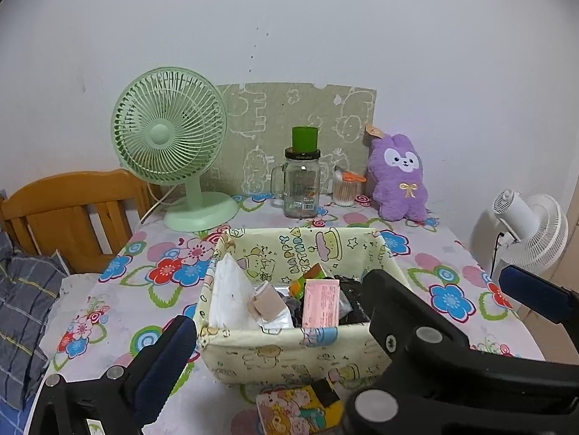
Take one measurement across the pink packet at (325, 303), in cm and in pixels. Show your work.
Real size ≈ 3.8 cm
Opposite edges: (304, 303), (339, 304)
Apparent size = √((339 − 304)² + (304 − 303)²) = 35 px
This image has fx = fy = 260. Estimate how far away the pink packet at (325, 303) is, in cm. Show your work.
Distance from the camera = focal length × real size / apparent size = 260 × 3.8 / 35 = 28.2 cm
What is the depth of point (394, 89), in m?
0.529
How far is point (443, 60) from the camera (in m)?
0.477
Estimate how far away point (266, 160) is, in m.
0.614
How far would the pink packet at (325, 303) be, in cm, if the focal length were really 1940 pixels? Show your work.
Distance from the camera = focal length × real size / apparent size = 1940 × 3.8 / 35 = 210.6 cm
